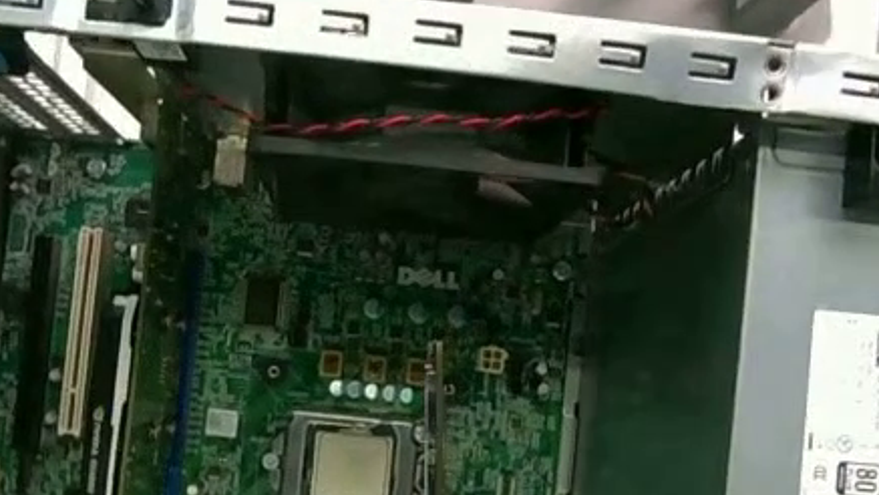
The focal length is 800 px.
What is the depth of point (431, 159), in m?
0.199
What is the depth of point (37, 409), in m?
0.330
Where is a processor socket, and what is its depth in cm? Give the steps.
Pixel: (350, 477)
Edges: (282, 475), (415, 475)
Size in pixels = 415 - 282 = 133 px
True size ~ 5.6 cm
Depth = focal length * true size / size in pixels = 800 * 5.6 / 133 = 33.7 cm
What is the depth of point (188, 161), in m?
0.305
